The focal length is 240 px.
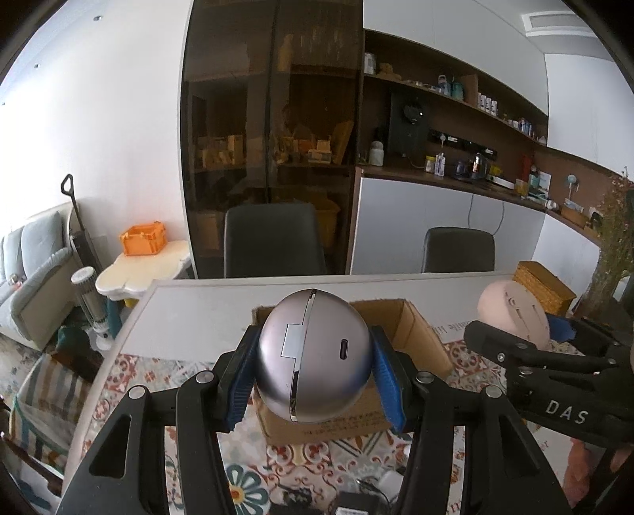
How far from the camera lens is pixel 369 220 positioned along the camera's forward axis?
3.586 feet

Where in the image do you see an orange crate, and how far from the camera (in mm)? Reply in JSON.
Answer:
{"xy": [143, 238], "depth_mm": 1201}

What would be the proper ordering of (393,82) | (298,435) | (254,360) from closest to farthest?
(254,360) → (298,435) → (393,82)

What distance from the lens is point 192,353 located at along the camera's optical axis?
0.420 m

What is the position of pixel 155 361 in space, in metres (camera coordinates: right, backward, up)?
(-0.317, -0.385, -0.182)

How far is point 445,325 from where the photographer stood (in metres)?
0.522

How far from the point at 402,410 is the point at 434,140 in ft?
5.517

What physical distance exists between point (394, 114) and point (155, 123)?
146.9 cm

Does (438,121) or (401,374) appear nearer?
(401,374)

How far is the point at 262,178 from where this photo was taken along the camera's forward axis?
1.095 m

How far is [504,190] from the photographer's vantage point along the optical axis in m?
1.200

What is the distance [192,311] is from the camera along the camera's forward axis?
52.8 cm

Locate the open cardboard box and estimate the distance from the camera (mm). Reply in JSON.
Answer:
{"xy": [416, 329], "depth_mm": 323}

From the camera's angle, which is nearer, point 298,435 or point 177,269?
point 298,435

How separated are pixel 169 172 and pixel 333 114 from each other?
1060 millimetres

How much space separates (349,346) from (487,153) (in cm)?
196.7

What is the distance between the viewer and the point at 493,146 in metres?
1.297

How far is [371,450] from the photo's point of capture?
0.277m

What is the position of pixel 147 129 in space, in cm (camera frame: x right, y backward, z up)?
(-106.5, -109.4, 89.7)
